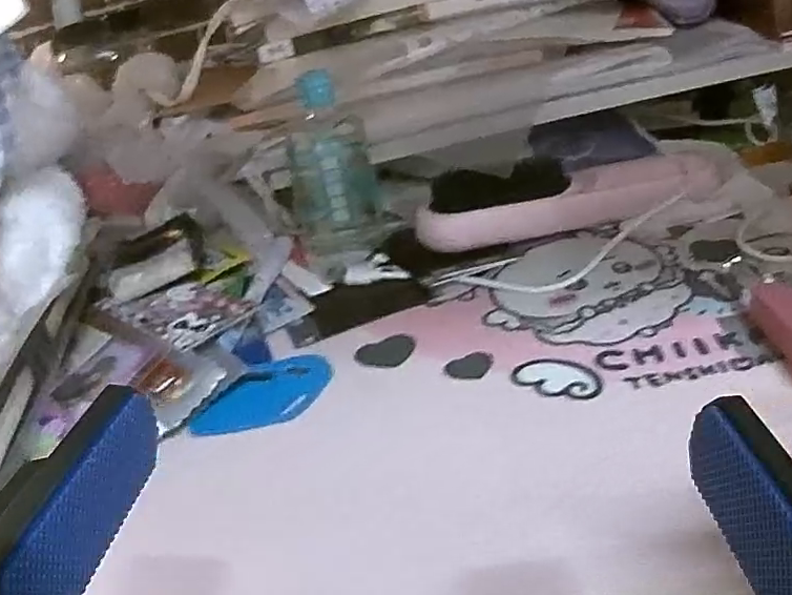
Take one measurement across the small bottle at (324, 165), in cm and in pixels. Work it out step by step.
Actual span ~ 5.0 cm
Edge pixels: (290, 173), (368, 157)
Span in pixels = sqrt((368 - 290)**2 + (173 - 157)**2) = 80 px
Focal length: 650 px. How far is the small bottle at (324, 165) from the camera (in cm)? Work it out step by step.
Distance = focal length * actual span / span in pixels = 650 * 5.0 / 80 = 40.6 cm
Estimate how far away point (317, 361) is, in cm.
30.1
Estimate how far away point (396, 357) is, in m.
0.30
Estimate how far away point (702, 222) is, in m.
0.37
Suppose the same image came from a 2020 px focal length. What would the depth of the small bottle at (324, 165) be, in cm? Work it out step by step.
Distance = focal length * actual span / span in pixels = 2020 * 5.0 / 80 = 126.2 cm
